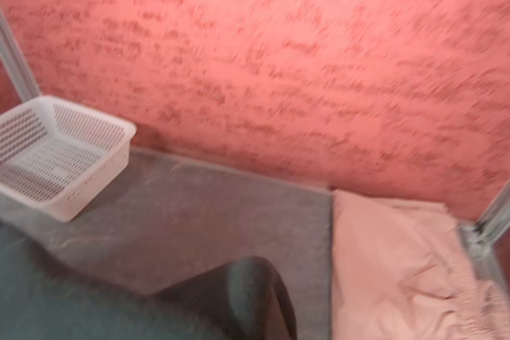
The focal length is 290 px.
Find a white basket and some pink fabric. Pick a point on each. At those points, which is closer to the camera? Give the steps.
White basket: pixel (48, 153), depth ≈ 78.7 cm
Pink fabric: pixel (421, 327), depth ≈ 45.0 cm
Depths: 45.0 < 78.7
Closer to the camera: pink fabric
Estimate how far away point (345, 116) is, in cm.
59.9
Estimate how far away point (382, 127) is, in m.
0.591
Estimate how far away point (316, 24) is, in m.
0.508
